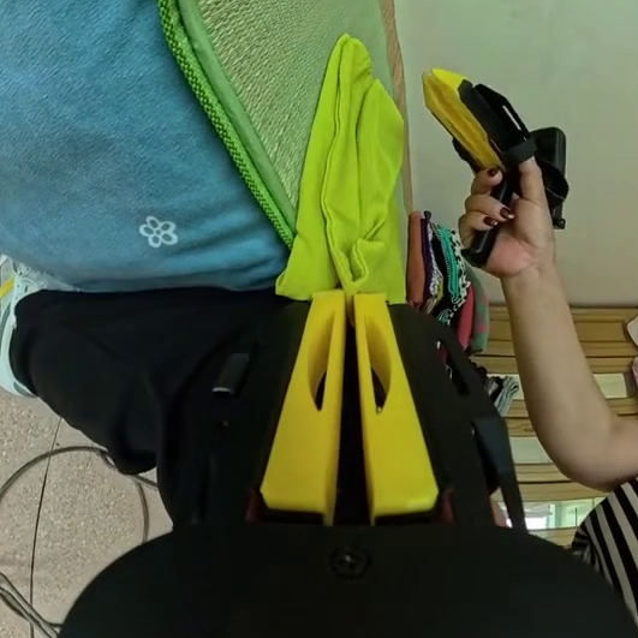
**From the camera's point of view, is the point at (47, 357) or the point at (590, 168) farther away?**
That would be the point at (590, 168).

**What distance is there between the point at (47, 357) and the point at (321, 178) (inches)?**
23.9 in

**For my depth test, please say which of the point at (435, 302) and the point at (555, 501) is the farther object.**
Looks like the point at (555, 501).

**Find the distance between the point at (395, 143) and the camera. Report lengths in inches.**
The point at (395, 143) sits about 27.8 in away.

